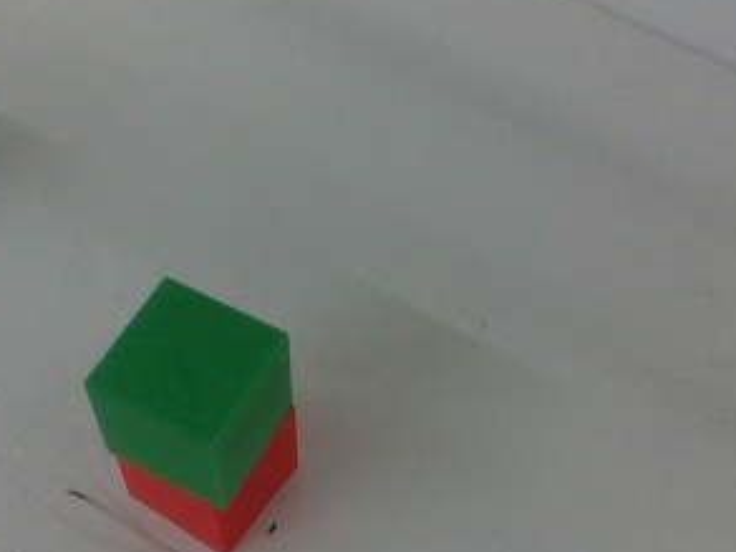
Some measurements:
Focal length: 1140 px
[INFO] pixel (709, 28) range from camera: 623 millimetres.
[INFO] Distance (pixel (28, 122), pixel (86, 238)): 88 millimetres.
[INFO] closer: pixel (28, 122) or pixel (195, 374): Pixel (195, 374).
[INFO] sensor-to-pixel (117, 283) distance: 527 millimetres.
[INFO] sensor-to-pixel (281, 462) distance: 444 millimetres.
